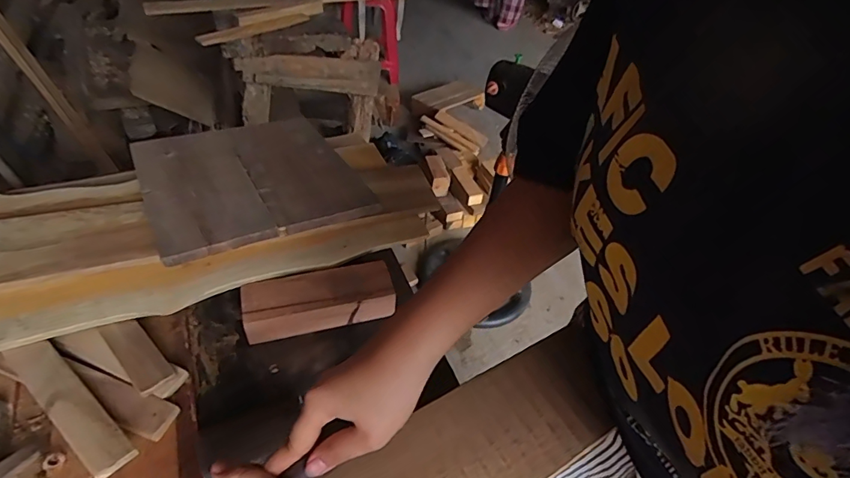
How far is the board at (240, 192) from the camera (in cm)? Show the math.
Edge pixels: (154, 246), (372, 190)
True size ≈ 31.8 cm
Size in pixels = √((372 - 154)² + (246 - 190)²) = 225 px
Focal length ≈ 470 px
Depth = focal length × true size / size in pixels = 470 × 31.8 / 225 = 66.4 cm
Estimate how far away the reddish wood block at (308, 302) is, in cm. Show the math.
Edge pixels: (241, 317), (393, 285)
True size ≈ 19.5 cm
Size in pixels = √((393 - 241)² + (317 - 285)²) = 155 px
Depth = focal length × true size / size in pixels = 470 × 19.5 / 155 = 59.1 cm
